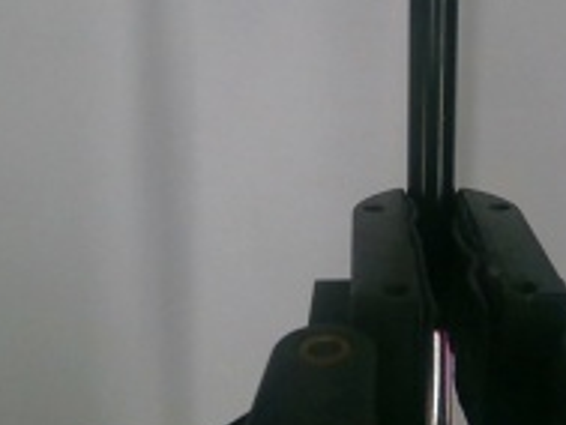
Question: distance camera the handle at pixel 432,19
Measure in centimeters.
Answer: Close to 7.6cm.

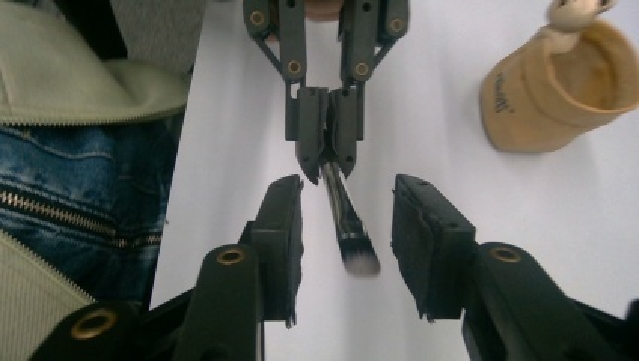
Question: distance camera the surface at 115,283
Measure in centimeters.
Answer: Close to 24.0cm.

